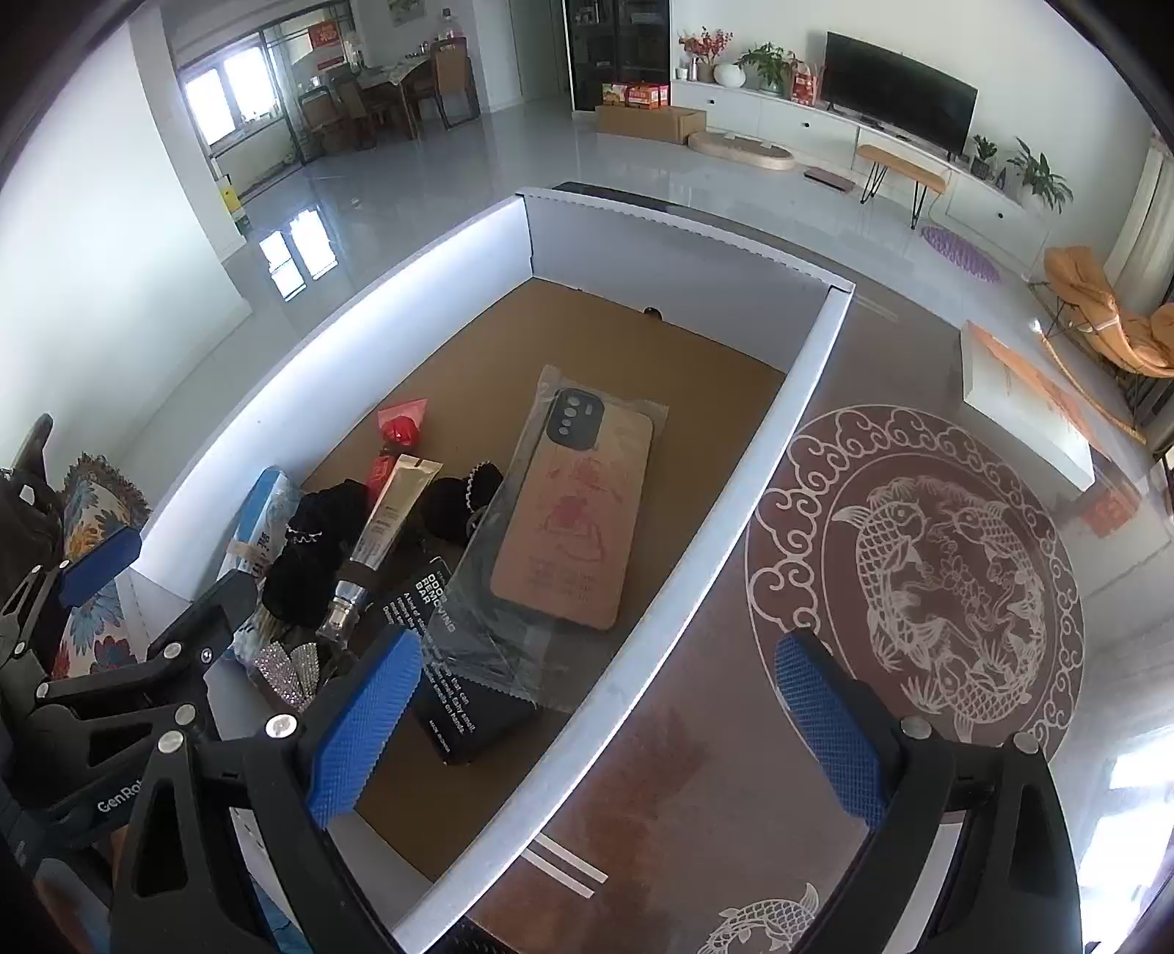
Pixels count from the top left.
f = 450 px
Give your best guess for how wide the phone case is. That'd be about 72 mm.
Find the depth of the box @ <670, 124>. It's 2025 mm away.
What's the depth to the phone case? That's 253 mm.
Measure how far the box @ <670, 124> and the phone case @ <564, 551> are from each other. About 3011 mm, straight-line.
